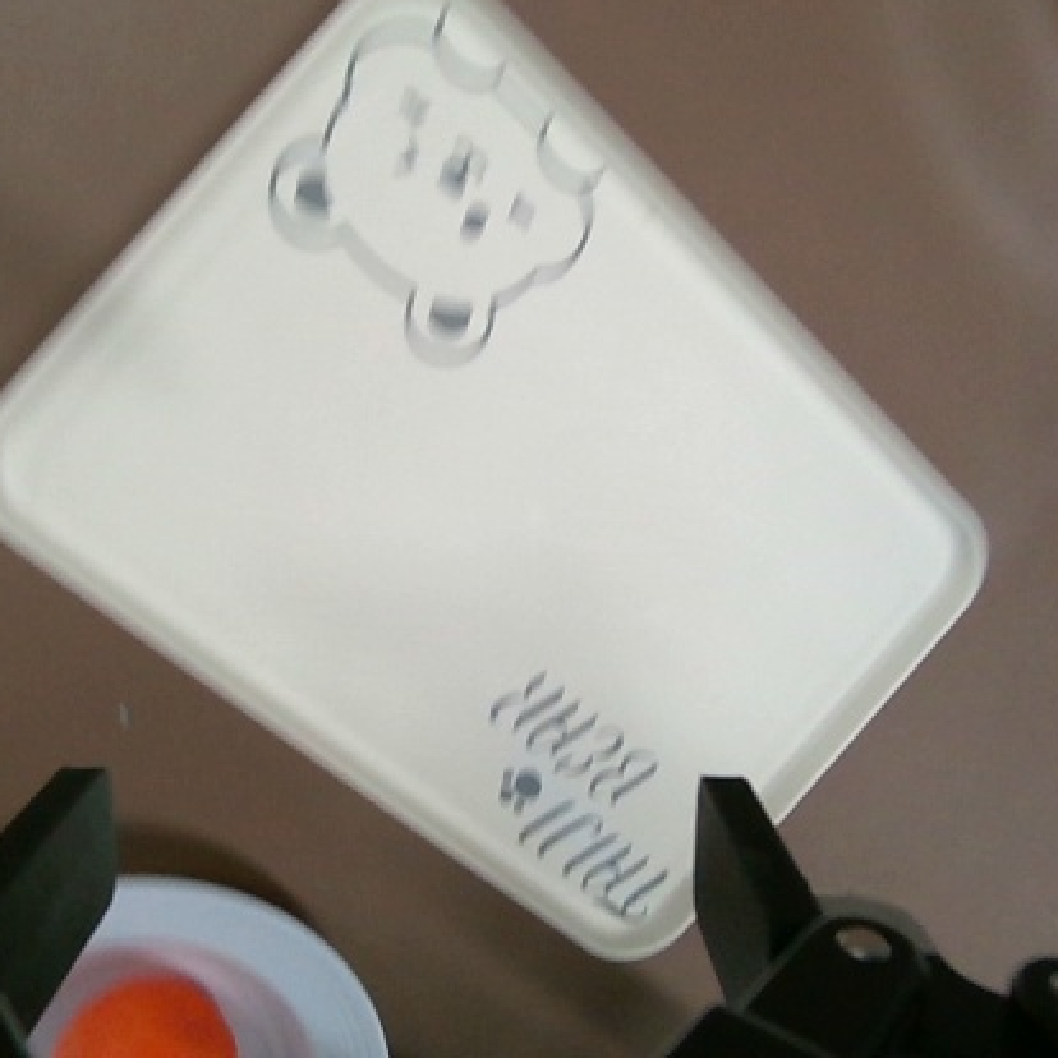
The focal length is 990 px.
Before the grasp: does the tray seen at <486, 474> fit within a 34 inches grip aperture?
yes

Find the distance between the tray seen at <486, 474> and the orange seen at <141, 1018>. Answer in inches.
9.9 inches

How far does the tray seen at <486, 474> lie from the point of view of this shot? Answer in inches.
16.1 inches

